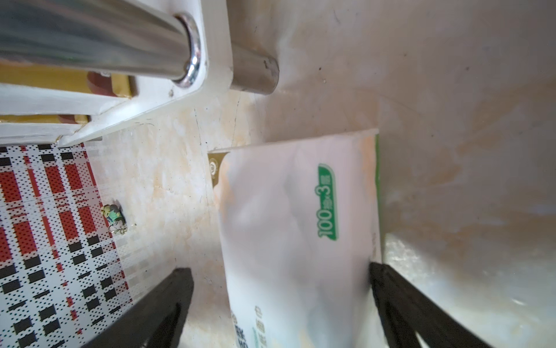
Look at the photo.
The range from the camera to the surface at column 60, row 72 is 10.0 cm.
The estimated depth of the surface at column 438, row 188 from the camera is 9.9 cm.
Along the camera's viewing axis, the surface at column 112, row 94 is 11.8 cm out.
